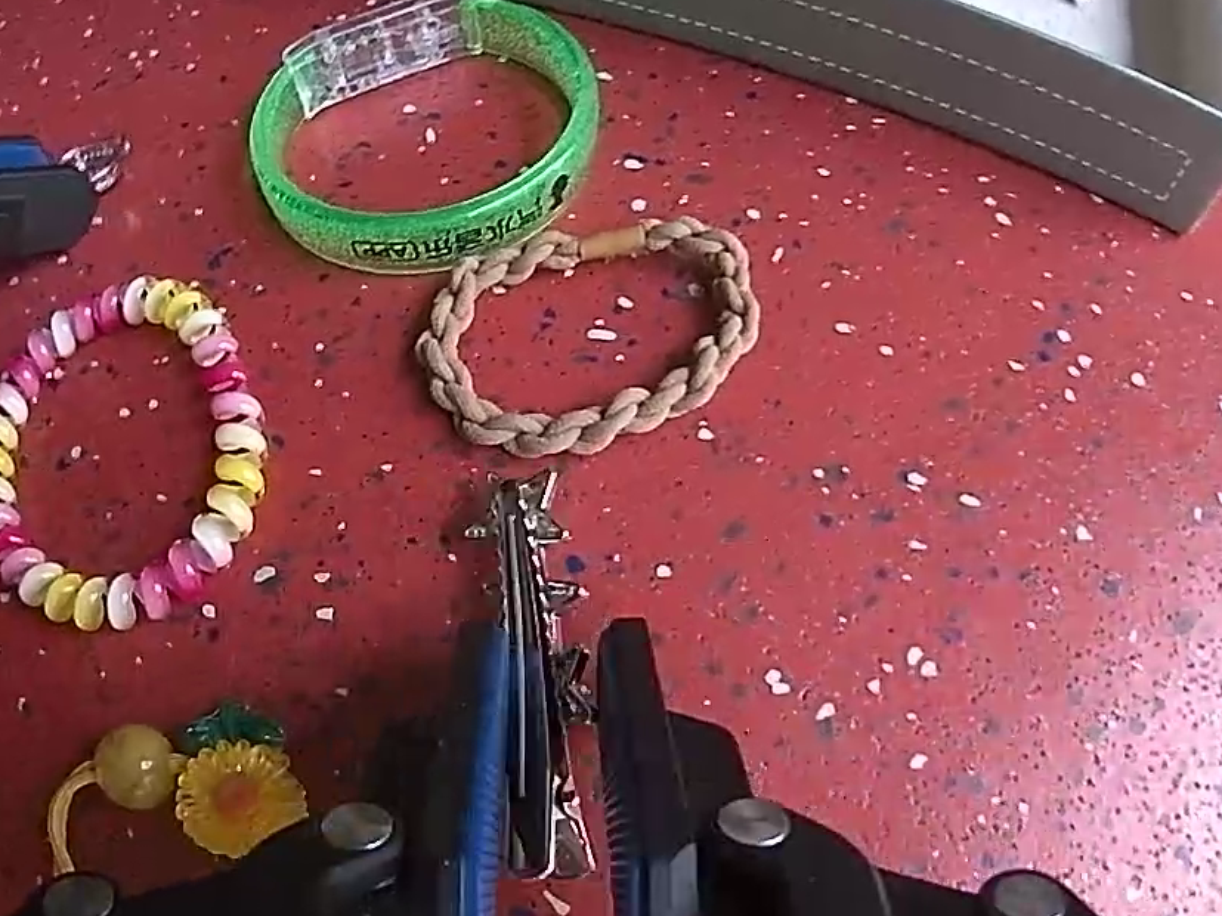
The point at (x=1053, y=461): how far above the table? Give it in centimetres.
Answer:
0.0
